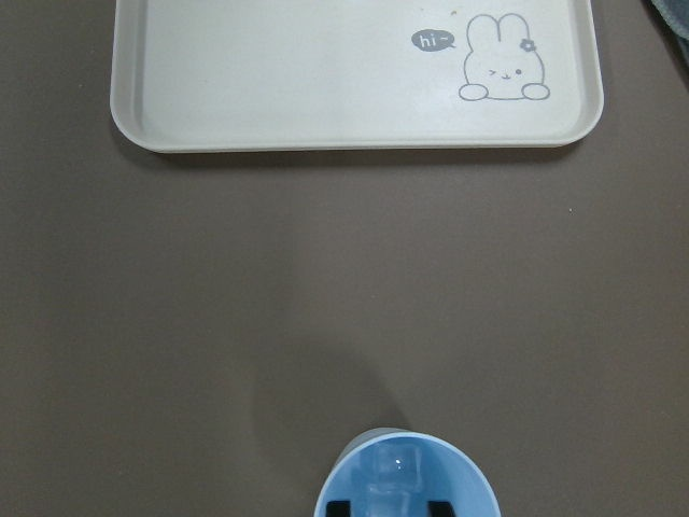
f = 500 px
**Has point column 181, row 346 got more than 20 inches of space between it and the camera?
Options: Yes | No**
No

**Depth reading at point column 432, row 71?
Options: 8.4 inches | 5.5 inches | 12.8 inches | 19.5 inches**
12.8 inches

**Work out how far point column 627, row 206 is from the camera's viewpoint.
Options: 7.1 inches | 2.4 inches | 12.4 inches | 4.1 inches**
12.4 inches

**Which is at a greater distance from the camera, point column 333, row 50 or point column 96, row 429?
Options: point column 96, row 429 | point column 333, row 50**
point column 333, row 50

